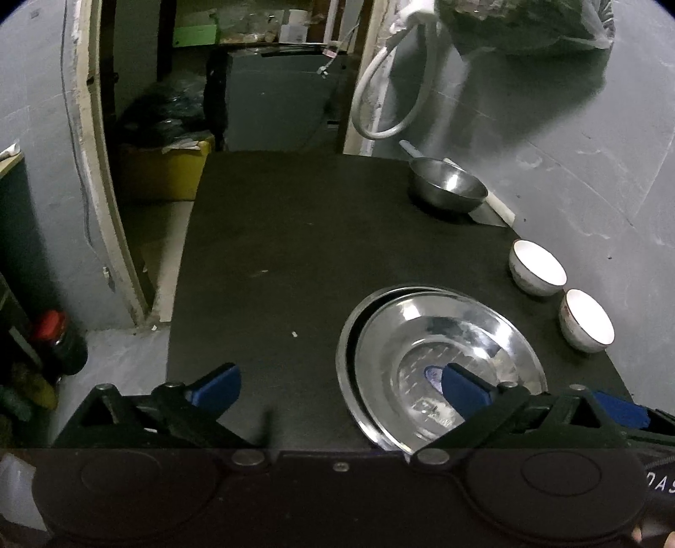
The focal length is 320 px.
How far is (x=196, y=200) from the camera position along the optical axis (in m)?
0.366

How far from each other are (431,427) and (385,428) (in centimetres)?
5.0

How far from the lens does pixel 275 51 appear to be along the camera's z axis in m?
0.849

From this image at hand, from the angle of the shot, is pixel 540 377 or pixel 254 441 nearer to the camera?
pixel 254 441

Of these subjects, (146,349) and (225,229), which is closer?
(225,229)

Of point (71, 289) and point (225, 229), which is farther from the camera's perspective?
point (71, 289)

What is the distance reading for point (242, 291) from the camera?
27.8cm

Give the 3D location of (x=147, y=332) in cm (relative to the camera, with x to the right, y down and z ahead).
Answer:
(-74.9, 15.4, 105.2)

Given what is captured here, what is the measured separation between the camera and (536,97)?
367 mm

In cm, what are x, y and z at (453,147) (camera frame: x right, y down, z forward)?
(24.1, -31.3, 60.3)

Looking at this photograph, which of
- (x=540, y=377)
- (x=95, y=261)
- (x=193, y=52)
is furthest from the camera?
(x=193, y=52)

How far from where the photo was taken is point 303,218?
14.74 inches

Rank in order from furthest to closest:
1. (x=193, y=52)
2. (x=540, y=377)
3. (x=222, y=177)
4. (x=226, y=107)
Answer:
(x=193, y=52) > (x=226, y=107) > (x=222, y=177) > (x=540, y=377)

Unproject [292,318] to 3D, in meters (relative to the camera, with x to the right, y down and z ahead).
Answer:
(-0.042, 0.022, 0.266)

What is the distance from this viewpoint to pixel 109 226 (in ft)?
2.428

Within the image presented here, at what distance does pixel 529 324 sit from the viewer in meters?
0.316

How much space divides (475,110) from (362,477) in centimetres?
66.2

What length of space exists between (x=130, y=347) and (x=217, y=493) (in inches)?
48.40

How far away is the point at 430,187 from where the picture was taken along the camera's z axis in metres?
0.404

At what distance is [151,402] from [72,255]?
103.7 cm

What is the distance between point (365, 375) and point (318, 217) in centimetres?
23.0

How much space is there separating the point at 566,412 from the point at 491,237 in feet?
1.353

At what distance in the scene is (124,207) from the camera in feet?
4.928
